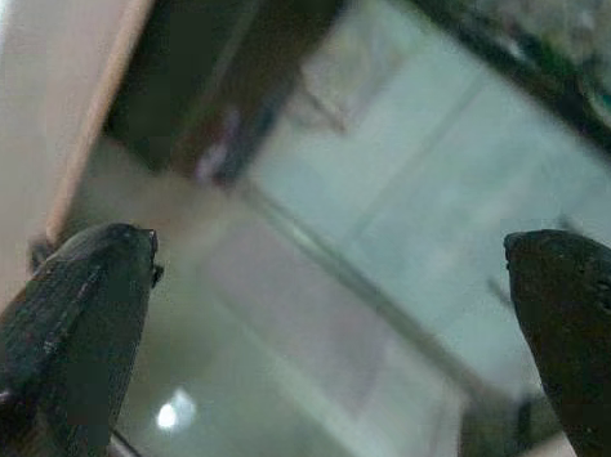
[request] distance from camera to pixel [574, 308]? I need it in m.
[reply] About 0.084 m from the camera.
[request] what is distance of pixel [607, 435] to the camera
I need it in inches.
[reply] Depth: 2.9 in.
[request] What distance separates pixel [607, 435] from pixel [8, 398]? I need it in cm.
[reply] Roughly 7.5 cm.
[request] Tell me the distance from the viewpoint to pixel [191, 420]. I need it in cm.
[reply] Maybe 94.4 cm.
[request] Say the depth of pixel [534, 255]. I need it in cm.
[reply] Looks like 9.4 cm.
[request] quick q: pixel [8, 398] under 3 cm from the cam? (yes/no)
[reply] No
